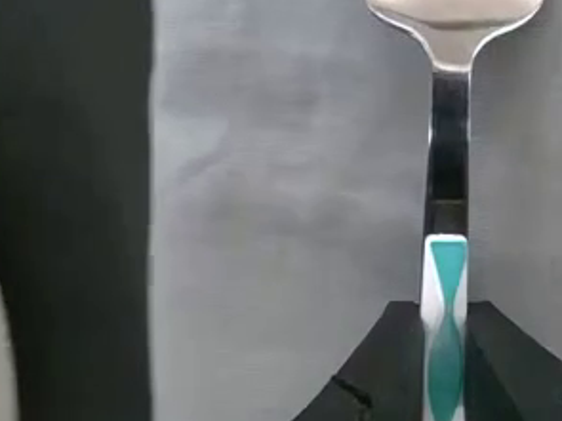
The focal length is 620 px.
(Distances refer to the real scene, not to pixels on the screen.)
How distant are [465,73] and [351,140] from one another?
2.8 cm

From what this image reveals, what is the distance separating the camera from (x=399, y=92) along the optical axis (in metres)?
0.11

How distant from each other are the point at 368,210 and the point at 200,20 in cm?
4.9

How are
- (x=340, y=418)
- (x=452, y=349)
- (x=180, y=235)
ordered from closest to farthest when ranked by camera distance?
(x=340, y=418), (x=452, y=349), (x=180, y=235)

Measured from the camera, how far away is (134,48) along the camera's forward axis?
5.47 inches

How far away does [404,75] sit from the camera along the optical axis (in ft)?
0.37

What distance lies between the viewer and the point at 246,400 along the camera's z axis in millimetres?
137

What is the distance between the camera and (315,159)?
123mm

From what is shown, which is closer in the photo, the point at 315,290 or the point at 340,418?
the point at 340,418

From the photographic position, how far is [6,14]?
15.0cm

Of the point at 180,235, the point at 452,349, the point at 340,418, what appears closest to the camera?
the point at 340,418

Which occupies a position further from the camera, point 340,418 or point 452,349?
point 452,349

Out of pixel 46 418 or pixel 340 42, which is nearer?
pixel 340 42

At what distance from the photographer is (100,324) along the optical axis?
0.15 m

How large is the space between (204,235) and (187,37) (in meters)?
0.04

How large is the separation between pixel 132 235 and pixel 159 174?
0.02 metres

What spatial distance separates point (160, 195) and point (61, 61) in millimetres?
38

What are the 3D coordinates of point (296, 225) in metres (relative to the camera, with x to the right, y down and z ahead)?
(0.004, 0.003, 0.127)

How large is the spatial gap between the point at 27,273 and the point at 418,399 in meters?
0.12

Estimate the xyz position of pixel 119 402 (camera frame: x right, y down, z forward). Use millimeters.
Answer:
(-38, 46, 156)

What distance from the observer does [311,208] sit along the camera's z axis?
4.93 inches

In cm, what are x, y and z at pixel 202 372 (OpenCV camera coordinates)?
(-1.7, 3.6, 14.1)

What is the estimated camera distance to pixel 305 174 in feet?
0.41
